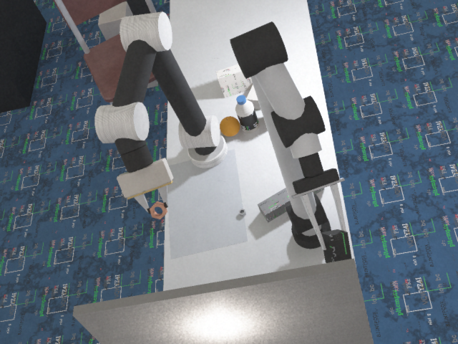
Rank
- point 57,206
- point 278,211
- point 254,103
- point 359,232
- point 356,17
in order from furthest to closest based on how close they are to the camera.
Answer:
point 356,17 → point 57,206 → point 359,232 → point 254,103 → point 278,211

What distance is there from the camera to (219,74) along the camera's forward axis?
2.221m

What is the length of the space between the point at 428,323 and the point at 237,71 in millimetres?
1186

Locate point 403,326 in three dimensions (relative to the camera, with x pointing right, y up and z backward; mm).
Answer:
(657, -581, -2512)

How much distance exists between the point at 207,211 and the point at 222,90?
467 mm

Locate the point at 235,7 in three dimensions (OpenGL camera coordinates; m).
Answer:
(0.026, 0.633, -2.568)

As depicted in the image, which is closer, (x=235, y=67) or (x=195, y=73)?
(x=235, y=67)

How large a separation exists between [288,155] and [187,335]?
1.495 ft

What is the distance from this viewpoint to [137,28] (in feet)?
5.445

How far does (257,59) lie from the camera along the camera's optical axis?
1257 millimetres

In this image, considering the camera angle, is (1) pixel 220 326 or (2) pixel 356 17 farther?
(2) pixel 356 17

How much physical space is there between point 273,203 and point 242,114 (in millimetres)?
333

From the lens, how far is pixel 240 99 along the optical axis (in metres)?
2.066

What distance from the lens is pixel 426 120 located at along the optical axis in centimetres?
307.5

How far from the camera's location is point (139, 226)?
10.294ft

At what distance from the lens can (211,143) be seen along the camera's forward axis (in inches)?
79.84

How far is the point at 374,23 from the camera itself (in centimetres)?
355.8

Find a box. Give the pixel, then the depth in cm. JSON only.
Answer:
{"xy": [336, 246], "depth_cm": 137.8}
